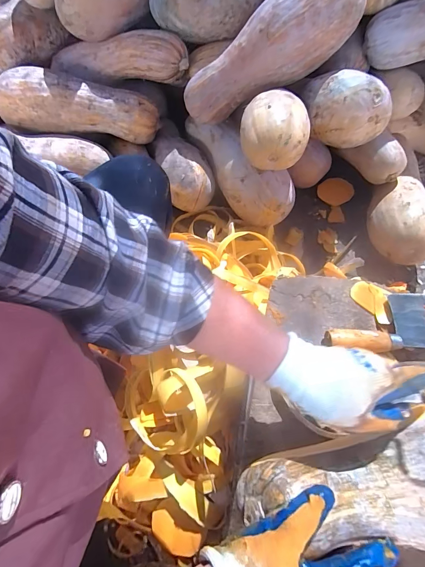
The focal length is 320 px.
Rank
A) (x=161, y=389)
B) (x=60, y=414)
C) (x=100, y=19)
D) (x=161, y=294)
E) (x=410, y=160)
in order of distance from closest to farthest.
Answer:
(x=60, y=414)
(x=161, y=294)
(x=161, y=389)
(x=100, y=19)
(x=410, y=160)

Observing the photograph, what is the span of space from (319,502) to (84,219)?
31.6cm

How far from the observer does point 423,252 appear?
2.447 ft

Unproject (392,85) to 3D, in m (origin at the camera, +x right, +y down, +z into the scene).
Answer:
(0.483, -0.539, 0.833)

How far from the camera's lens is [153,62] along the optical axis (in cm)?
72.2

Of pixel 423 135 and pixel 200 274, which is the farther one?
pixel 423 135

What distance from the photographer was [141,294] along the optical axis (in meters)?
0.264

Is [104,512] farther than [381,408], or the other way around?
[104,512]

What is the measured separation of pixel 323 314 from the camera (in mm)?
502

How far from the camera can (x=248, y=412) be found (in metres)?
0.443

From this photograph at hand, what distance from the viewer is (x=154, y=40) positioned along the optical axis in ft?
2.355

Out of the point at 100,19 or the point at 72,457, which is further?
the point at 100,19

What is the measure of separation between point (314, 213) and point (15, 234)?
87.9 centimetres

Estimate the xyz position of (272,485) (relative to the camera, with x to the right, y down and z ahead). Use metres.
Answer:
(0.058, 0.196, 0.338)

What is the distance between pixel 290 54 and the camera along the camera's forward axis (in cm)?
67.6

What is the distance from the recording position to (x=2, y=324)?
14.9 cm

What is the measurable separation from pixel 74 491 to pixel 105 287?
5.14 inches

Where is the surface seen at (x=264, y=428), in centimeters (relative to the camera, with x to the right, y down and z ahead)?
(6.6, 18.4, 43.6)

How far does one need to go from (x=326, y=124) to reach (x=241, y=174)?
221 mm

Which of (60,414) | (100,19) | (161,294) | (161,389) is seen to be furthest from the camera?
(100,19)

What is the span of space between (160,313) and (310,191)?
31.49 inches

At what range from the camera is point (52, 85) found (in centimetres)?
73.9

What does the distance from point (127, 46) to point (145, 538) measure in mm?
1057
